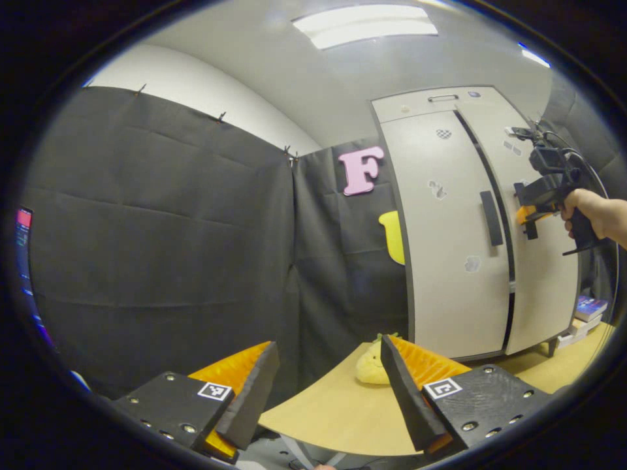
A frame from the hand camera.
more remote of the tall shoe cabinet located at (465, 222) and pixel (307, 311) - Pixel (307, 311).
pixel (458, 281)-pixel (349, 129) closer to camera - Pixel (458, 281).
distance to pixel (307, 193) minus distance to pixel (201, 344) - 662 mm.
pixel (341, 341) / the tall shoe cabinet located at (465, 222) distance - 1047 mm.
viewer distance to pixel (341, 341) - 1093 mm.
